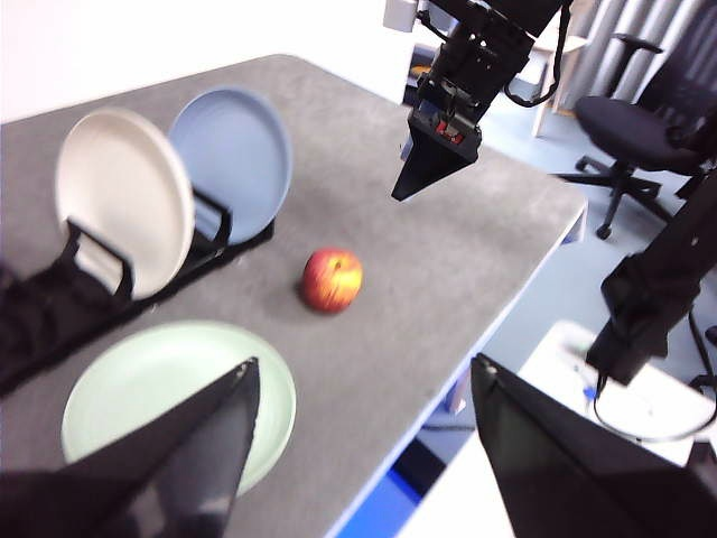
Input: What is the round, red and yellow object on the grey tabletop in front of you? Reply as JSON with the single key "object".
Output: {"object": "apple"}
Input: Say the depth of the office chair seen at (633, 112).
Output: 218 cm.
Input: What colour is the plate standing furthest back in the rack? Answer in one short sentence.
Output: It is light blue.
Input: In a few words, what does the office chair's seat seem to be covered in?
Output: Dark fabric
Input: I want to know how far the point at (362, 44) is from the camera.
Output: 145 cm.
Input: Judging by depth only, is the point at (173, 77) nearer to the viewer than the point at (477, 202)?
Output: No.
